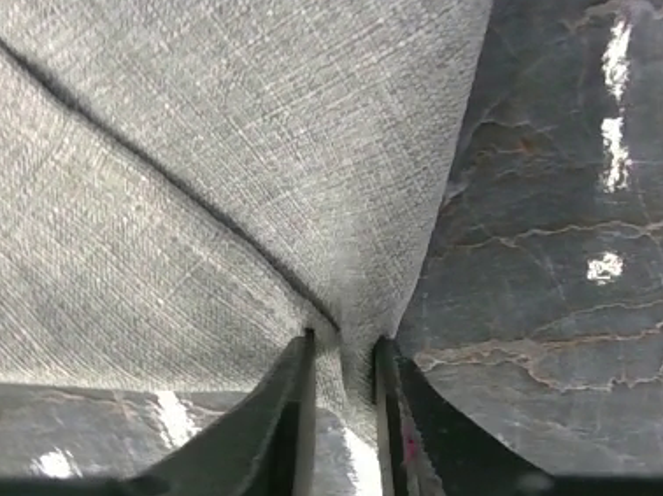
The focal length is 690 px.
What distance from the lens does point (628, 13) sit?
0.359 feet

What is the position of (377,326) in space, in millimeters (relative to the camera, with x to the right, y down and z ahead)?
(10, 16, 142)

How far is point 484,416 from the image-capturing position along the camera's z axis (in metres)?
0.160

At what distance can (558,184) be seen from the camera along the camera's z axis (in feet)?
0.417

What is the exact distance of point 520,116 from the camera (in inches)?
4.81

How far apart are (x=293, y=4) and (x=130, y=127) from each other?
4.1 centimetres

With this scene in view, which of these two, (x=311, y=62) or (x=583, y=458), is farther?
(x=583, y=458)

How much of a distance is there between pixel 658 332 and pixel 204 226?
95mm

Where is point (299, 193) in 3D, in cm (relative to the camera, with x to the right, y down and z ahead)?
(-0.6, -1.0, 13.1)

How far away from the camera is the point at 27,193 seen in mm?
141

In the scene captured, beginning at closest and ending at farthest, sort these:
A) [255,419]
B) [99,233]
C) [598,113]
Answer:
1. [255,419]
2. [598,113]
3. [99,233]

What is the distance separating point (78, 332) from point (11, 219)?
0.028m

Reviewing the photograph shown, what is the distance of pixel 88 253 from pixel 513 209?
0.088 metres

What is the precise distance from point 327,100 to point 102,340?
3.05 inches

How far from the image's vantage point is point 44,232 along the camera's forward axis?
0.476 ft

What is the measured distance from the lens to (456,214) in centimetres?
13.5

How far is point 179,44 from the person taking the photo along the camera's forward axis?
12.1 cm

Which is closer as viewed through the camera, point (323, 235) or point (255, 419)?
point (255, 419)

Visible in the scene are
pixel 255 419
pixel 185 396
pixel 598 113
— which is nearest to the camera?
pixel 255 419

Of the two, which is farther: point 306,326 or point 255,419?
point 306,326

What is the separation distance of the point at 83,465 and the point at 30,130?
11.6 cm

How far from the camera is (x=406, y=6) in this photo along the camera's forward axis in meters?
0.109

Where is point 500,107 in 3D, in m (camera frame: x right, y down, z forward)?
(0.030, -0.025, 0.122)
